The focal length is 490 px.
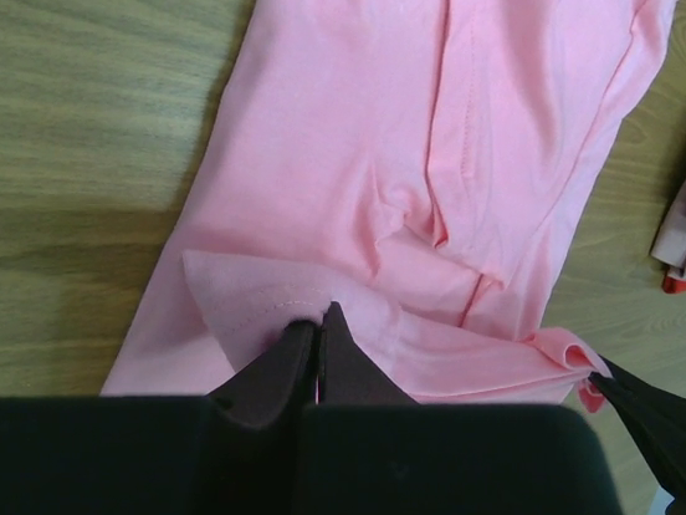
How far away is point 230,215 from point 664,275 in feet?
1.41

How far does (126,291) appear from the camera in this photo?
0.17m

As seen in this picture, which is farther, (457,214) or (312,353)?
(457,214)

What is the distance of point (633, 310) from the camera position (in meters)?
0.43

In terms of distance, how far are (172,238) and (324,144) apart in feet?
0.23

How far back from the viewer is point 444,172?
233 mm

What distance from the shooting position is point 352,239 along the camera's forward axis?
0.22 m

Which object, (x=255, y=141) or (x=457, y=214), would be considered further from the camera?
(x=457, y=214)

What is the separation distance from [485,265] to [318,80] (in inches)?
5.41

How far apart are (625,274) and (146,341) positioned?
378 millimetres

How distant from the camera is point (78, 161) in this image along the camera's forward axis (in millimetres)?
151

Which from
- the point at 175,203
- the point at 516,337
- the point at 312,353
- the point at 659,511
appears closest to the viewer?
the point at 312,353

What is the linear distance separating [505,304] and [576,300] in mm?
100

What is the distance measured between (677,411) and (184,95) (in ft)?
0.81

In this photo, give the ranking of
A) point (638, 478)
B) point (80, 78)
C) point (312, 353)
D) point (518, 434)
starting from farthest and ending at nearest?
point (638, 478) → point (80, 78) → point (312, 353) → point (518, 434)

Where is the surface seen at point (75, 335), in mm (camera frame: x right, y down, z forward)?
(-92, 27, 167)

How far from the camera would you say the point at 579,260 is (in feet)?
1.14

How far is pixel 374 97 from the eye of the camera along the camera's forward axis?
0.662ft

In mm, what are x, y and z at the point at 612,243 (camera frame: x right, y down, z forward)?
(205, -11, 369)

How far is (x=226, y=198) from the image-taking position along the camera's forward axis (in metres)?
0.18

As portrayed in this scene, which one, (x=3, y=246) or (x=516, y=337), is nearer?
(x=3, y=246)

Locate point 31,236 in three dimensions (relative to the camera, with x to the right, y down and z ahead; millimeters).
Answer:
(-97, -6, 150)

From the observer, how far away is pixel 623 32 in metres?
0.28
